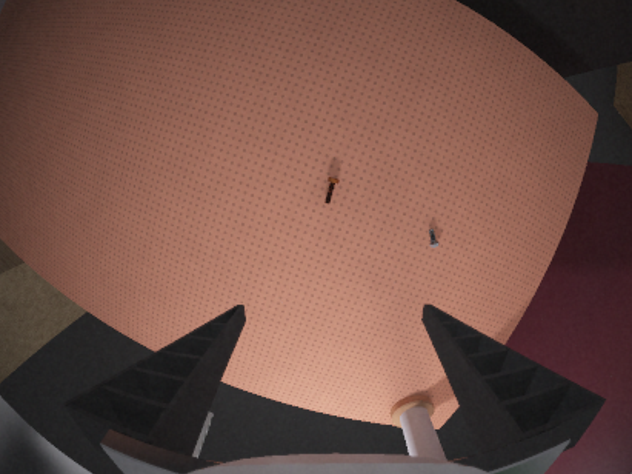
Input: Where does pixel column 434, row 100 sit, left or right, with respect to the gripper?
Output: right
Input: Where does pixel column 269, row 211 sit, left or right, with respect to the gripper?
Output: left
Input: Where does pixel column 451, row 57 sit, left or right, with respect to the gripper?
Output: right
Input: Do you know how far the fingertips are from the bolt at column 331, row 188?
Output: ~26.6 centimeters
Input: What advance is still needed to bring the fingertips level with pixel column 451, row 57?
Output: ~28.0 centimeters
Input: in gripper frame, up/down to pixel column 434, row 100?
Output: up by 15.9 centimeters
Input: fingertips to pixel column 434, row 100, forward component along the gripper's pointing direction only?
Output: ~27.9 centimeters
